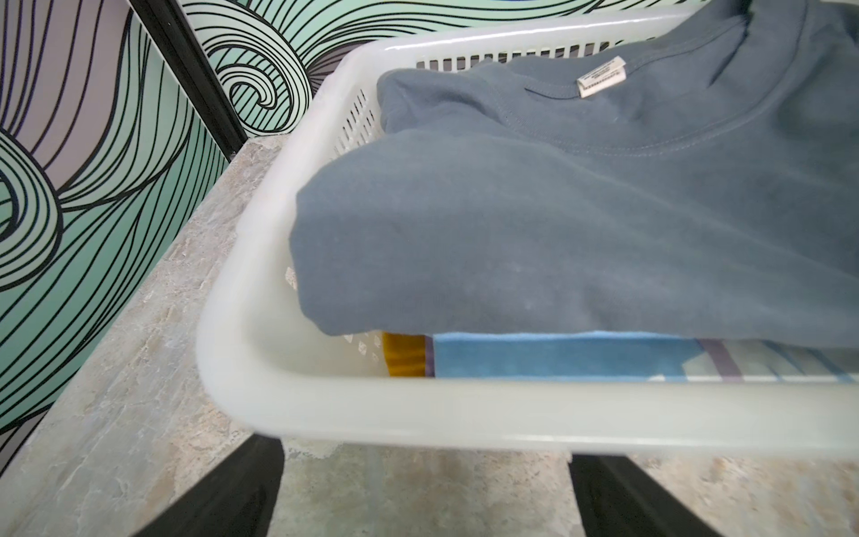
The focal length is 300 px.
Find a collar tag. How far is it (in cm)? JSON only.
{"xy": [602, 77], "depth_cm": 19.1}
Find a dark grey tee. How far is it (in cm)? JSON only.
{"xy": [557, 210], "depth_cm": 11.0}
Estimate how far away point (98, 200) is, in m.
0.277
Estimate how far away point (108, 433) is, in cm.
17.5
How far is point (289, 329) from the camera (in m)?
0.106
